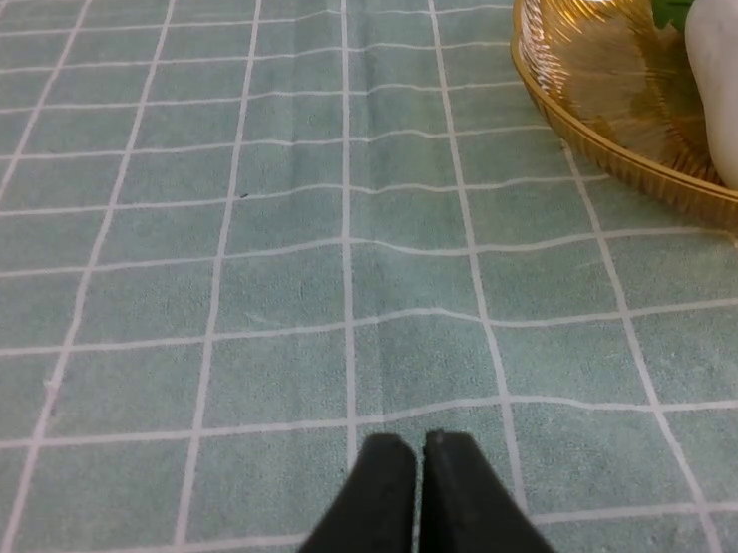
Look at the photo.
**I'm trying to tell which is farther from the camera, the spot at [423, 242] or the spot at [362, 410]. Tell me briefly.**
That's the spot at [423, 242].

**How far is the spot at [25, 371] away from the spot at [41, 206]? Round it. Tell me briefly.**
That's roughly 9 cm.

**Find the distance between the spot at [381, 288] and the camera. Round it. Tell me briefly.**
Somewhere near 31 cm.

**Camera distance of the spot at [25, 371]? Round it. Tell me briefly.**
Roughly 29 cm from the viewpoint.

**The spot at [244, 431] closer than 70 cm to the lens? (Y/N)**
Y

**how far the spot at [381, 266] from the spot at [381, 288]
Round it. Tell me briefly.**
Roughly 1 cm.

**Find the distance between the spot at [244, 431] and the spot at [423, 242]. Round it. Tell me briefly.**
It comes to 10 cm.

